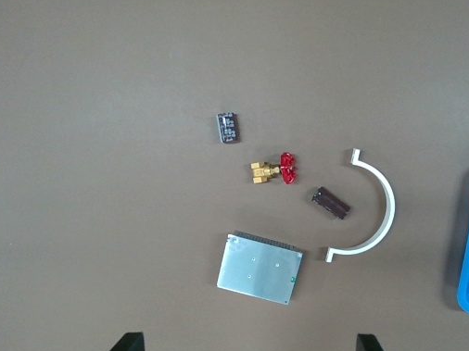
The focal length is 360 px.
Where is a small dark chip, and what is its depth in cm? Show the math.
Location: (323, 197)
Edges: (315, 192), (346, 213)
Size in the image = sqrt((346 - 315)^2 + (213 - 192)^2) = 37 px
True size: about 6.4 cm
Depth = focal length * true size / size in the image = 360 * 6.4 / 37 = 62.3 cm
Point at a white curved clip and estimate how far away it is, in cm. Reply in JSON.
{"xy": [390, 200], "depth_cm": 59.7}
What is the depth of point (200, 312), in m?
0.68
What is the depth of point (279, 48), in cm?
58.3
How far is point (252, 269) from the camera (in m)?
0.62
